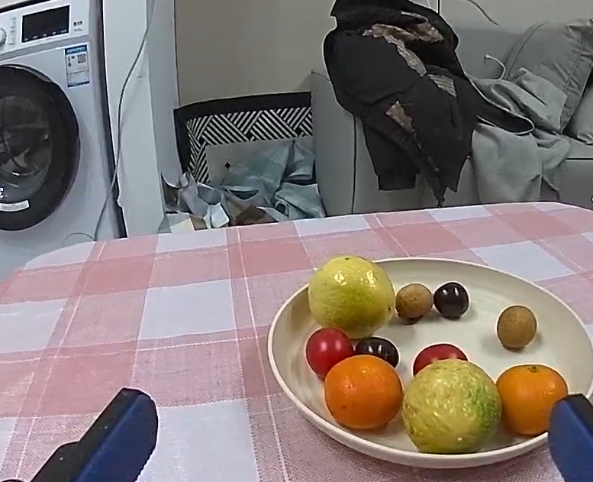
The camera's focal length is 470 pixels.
> What's the camera's distance to the checked tablecloth at (182, 337)?
approx. 31.8 centimeters
> Is it point (357, 404) or point (107, 34) that's closer to the camera?
point (357, 404)
> Can you tell how far the cream plate at (582, 344) is from the camera?
approx. 24.2 centimeters
> How far is the checked tablecloth at (182, 337) from the cream plate at (582, 344)?
approx. 26.5 centimeters
> What is the distance between the camera and point (568, 64)?
approx. 136.8 centimeters
